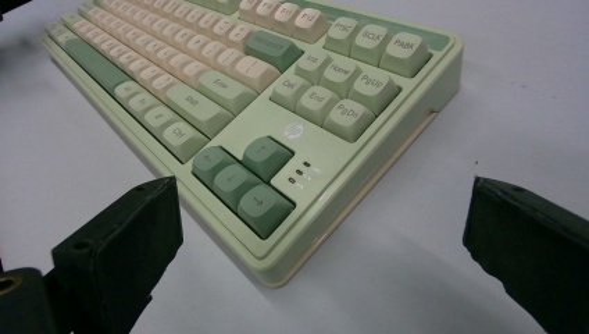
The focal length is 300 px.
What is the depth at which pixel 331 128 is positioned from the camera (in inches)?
5.48

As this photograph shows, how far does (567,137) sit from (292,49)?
0.144 metres

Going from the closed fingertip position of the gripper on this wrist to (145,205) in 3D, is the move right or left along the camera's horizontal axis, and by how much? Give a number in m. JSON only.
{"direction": "left", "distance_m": 0.046}

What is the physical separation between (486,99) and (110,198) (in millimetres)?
225

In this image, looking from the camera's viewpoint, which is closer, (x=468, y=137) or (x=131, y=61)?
(x=468, y=137)

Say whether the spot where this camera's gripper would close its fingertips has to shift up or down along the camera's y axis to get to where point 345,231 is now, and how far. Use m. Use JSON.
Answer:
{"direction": "down", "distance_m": 0.023}

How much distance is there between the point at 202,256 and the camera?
0.477ft

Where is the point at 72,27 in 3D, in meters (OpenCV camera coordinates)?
(-0.210, -0.133, 0.285)

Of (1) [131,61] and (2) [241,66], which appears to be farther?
(1) [131,61]

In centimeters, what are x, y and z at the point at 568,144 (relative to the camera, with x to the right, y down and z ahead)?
(12.8, -1.1, 13.9)

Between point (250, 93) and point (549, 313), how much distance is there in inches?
5.85

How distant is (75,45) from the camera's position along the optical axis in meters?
0.262

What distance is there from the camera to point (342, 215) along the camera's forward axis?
139 mm

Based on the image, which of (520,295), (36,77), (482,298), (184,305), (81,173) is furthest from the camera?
(36,77)

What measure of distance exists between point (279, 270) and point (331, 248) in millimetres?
27

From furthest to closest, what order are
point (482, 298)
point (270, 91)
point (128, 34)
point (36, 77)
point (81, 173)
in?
point (36, 77) > point (128, 34) > point (81, 173) > point (270, 91) > point (482, 298)

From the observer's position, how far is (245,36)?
0.630 feet

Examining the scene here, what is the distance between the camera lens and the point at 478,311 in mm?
109

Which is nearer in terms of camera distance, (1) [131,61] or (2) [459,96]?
(2) [459,96]

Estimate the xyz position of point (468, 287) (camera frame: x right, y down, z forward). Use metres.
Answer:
(0.067, 0.046, 0.115)

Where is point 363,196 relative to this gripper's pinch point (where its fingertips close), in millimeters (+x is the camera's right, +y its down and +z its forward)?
(24, 8, 32)

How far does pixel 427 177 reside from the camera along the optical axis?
14.5 cm

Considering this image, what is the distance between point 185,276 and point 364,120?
0.110 metres

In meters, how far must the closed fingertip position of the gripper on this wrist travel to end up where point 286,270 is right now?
0.041

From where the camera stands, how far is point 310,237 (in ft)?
0.417

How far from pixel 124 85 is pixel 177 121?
0.068m

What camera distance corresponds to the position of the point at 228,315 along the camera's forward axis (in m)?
0.128
